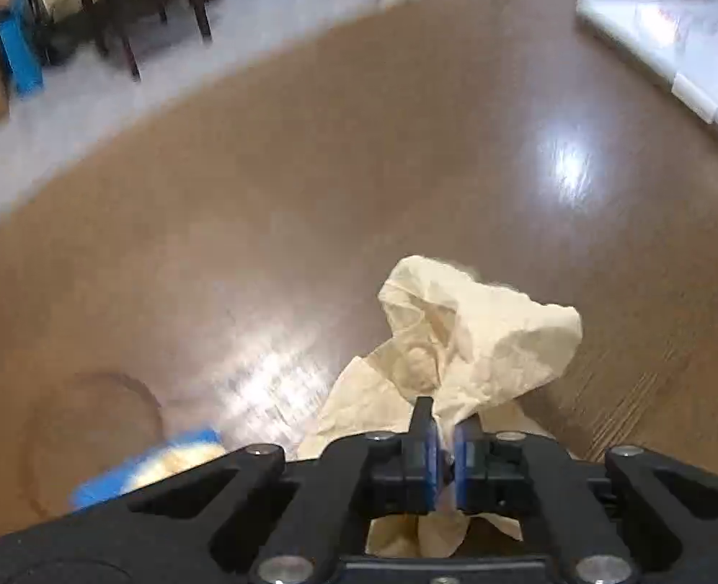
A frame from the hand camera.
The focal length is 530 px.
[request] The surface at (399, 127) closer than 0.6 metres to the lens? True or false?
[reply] true
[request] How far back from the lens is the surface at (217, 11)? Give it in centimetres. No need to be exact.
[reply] 228 centimetres
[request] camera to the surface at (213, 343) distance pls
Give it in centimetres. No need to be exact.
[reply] 23 centimetres
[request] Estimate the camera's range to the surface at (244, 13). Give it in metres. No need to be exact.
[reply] 2.23 metres
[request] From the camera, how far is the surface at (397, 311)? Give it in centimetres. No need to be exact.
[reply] 16 centimetres
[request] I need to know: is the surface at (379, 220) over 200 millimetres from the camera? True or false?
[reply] true
